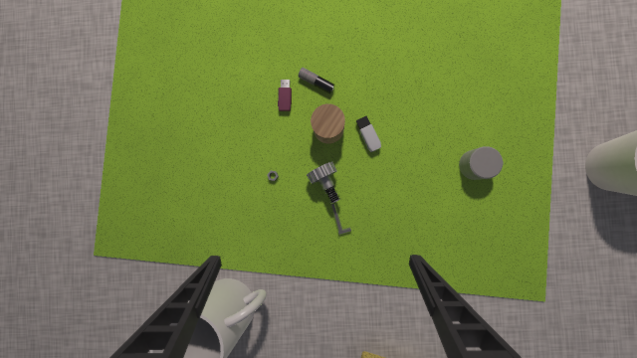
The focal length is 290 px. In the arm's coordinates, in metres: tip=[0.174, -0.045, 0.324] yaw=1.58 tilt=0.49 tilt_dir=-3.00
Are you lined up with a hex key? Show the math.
Hex key: pixel (338, 221)
Going straight down, the gripper lands at: (330, 211)
Gap right in the picture ≈ 0.012 m
Gap up in the picture ≈ -0.012 m
Picture right, in the arm's axes = (cos(yaw), sin(yaw)) = (cos(1.58), sin(1.58)) = (-0.009, 1.000)
Picture up, in the arm's axes = (-sin(yaw), cos(yaw)) = (-1.000, -0.009)
Move = gap right × picture right + gap up × picture up = 0.012 × (-0.009, 1.000) + (-0.012) × (-1.000, -0.009) = (0.012, 0.012) m
Target = tip + move = (0.174, -0.045) + (0.012, 0.012) = (0.186, -0.033) m
Distance to move = √(0.012² + 0.012²) = 0.017 m
Lined up (within 0.02 m)? 0.017 < 0.02, so yes
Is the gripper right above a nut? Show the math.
Nut: pixel (270, 173)
Going straight down, the gripper lands at: (330, 211)
Gap right in the picture ≈ -0.081 m
Gap up in the picture ≈ 0.052 m
Picture right, in the arm's axes = (cos(yaw), sin(yaw)) = (cos(1.58), sin(1.58)) = (-0.009, 1.000)
Picture up, in the arm's axes = (-sin(yaw), cos(yaw)) = (-1.000, -0.009)
Move = gap right × picture right + gap up × picture up = -0.081 × (-0.009, 1.000) + 0.052 × (-1.000, -0.009) = (-0.051, -0.081) m
Target = tip + move = (0.174, -0.045) + (-0.051, -0.081) = (0.123, -0.126) m
Distance to move = √((-0.051)² + (-0.081)²) = 0.096 m
Lined up (within 0.02 m)? 0.096 ≥ 0.02, so no
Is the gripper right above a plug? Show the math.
Plug: pixel (368, 134)
Going straight down, the gripper lands at: (330, 211)
Gap right in the picture ≈ 0.052 m
Gap up in the picture ≈ 0.102 m
Picture right, in the arm's axes = (cos(yaw), sin(yaw)) = (cos(1.58), sin(1.58)) = (-0.009, 1.000)
Picture up, in the arm's axes = (-sin(yaw), cos(yaw)) = (-1.000, -0.009)
Move = gap right × picture right + gap up × picture up = 0.052 × (-0.009, 1.000) + 0.102 × (-1.000, -0.009) = (-0.102, 0.051) m
Target = tip + move = (0.174, -0.045) + (-0.102, 0.051) = (0.072, 0.006) m
Distance to move = √((-0.102)² + 0.051²) = 0.114 m
Lined up (within 0.02 m)? 0.114 ≥ 0.02, so no
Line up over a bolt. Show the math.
Bolt: pixel (324, 179)
Going straight down, the gripper lands at: (330, 211)
Gap right in the picture ≈ -0.006 m
Gap up in the picture ≈ 0.042 m
Picture right, in the arm's axes = (cos(yaw), sin(yaw)) = (cos(1.58), sin(1.58)) = (-0.009, 1.000)
Picture up, in the arm's axes = (-sin(yaw), cos(yaw)) = (-1.000, -0.009)
Move = gap right × picture right + gap up × picture up = -0.006 × (-0.009, 1.000) + 0.042 × (-1.000, -0.009) = (-0.042, -0.006) m
Target = tip + move = (0.174, -0.045) + (-0.042, -0.006) = (0.132, -0.051) m
Distance to move = √((-0.042)² + (-0.006)²) = 0.042 m
Already lined up (within 0.02 m)? 0.042 ≥ 0.02, so no
